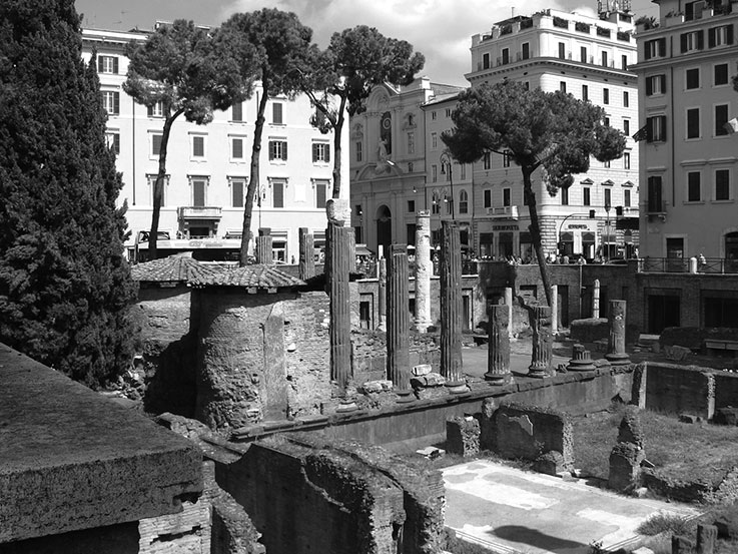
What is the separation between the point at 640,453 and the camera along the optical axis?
49.0 feet

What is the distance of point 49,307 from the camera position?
14.6m

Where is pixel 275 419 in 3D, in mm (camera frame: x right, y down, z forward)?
(-1725, 2634, 15997)

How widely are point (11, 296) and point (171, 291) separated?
4.45m

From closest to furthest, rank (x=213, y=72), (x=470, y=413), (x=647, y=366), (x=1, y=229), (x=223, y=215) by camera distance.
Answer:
(x=1, y=229) < (x=470, y=413) < (x=647, y=366) < (x=213, y=72) < (x=223, y=215)

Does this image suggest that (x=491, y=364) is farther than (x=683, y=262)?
No

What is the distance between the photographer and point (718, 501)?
13.8 metres

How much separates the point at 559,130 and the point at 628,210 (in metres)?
19.8

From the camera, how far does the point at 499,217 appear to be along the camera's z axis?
175 ft

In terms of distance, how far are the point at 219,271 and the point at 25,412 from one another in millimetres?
14391

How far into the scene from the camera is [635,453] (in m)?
14.9

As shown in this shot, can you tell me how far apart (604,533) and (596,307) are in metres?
26.7

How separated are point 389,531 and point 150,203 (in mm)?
37750

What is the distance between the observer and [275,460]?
11.3 metres

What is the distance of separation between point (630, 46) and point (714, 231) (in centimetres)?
2034

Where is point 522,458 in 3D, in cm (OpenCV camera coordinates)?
(302, 357, 1704)

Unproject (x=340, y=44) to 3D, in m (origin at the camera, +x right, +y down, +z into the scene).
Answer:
(-1.21, -10.01, 37.22)

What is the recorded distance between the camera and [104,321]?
50.0 ft

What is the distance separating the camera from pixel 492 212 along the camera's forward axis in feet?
177

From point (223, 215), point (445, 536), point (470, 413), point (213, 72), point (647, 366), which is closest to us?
point (445, 536)

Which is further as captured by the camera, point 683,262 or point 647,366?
point 683,262

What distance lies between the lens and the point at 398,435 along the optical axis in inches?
691

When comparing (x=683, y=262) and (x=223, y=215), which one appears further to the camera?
(x=223, y=215)
